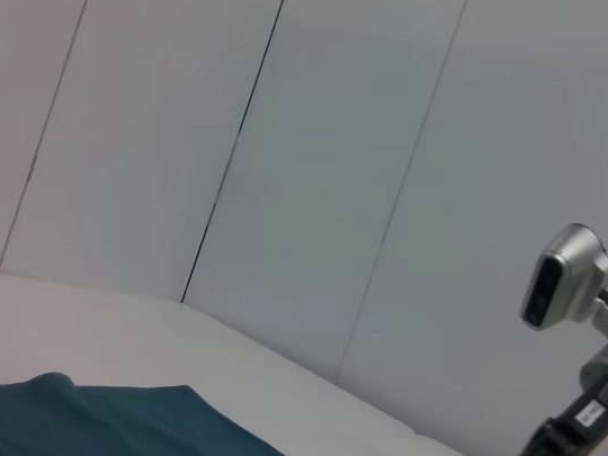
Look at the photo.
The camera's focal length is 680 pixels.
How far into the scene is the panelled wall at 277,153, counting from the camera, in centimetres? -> I'd say 126.0 centimetres.
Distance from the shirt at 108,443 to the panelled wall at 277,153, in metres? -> My estimate is 0.760 metres.
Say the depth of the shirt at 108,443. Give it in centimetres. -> Close to 57.9 centimetres.
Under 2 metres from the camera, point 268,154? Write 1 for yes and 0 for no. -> 1
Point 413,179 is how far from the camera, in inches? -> Approximately 43.5 inches.
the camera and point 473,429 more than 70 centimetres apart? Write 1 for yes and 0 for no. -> 1
